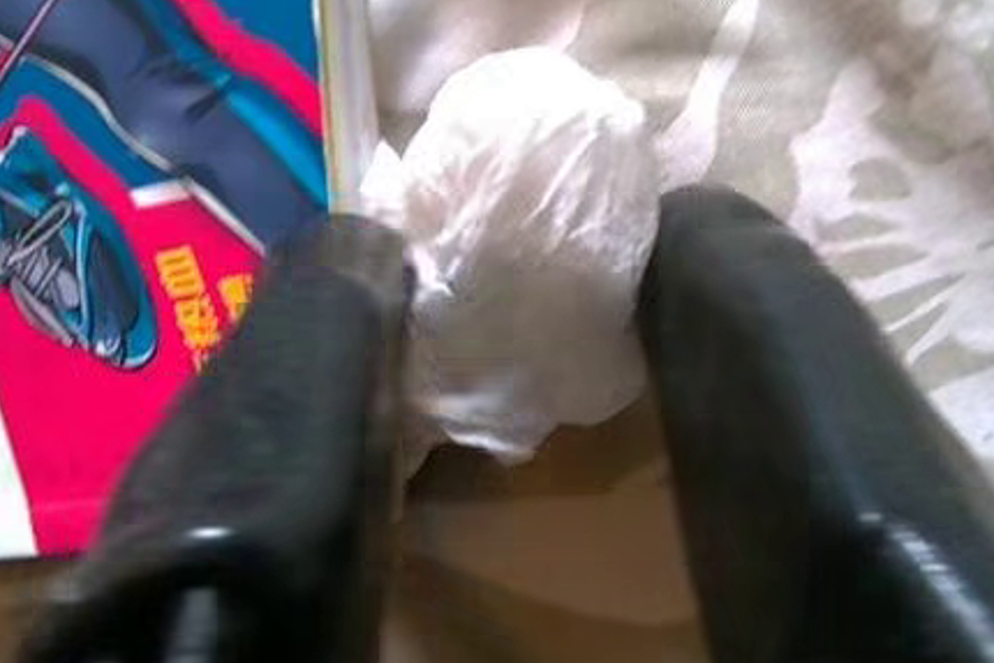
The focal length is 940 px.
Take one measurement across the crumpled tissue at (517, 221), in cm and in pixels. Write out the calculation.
Real size ≈ 4.0 cm
Endpoints: (492, 57), (551, 433)
Size in pixels = sqrt((551 - 492)^2 + (433 - 57)^2) = 381 px
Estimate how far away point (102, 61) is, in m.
0.109
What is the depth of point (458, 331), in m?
0.095
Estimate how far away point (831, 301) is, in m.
0.073
